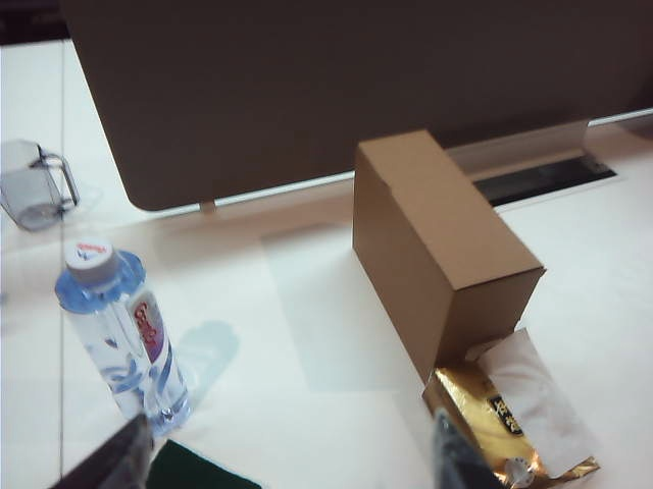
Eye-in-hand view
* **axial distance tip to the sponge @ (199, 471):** 20.3 cm
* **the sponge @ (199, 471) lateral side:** Left
